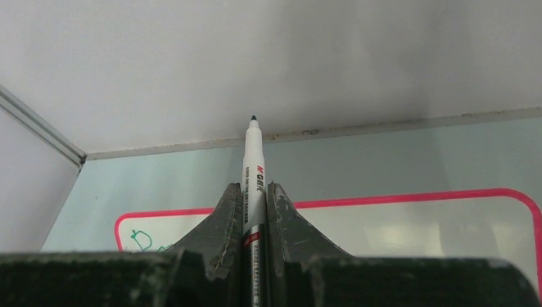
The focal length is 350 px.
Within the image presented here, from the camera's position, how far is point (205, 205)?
67.7 cm

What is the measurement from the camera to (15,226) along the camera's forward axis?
0.772m

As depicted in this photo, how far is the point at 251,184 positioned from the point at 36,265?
0.336 ft

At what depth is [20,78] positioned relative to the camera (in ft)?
2.306

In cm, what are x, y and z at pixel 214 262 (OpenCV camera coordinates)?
(-1.1, 2.2, 7.1)

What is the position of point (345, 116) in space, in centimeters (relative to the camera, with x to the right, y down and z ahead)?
(13.8, -6.9, 66.7)

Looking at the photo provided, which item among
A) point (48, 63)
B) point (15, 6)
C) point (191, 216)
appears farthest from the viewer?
point (48, 63)

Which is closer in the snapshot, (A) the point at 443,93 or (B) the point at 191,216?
(B) the point at 191,216

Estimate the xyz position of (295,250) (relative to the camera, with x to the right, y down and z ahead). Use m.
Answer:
(0.005, 0.022, 0.079)

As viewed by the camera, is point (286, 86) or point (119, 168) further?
point (119, 168)

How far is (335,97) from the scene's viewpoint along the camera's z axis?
62.7cm

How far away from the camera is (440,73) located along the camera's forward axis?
55.4 centimetres

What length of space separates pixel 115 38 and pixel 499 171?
2.116ft

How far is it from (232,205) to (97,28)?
58.0cm

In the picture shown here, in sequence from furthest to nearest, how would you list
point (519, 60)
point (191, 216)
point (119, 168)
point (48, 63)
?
point (119, 168) > point (48, 63) > point (519, 60) > point (191, 216)

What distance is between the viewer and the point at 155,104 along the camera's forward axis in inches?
28.01

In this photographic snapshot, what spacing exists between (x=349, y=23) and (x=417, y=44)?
106 millimetres

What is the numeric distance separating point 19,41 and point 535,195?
2.865 feet

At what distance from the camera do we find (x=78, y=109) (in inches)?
30.05

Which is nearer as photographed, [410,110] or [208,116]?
[410,110]

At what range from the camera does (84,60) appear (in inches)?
25.03

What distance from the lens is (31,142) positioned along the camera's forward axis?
0.821 m

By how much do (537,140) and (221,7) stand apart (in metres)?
0.514
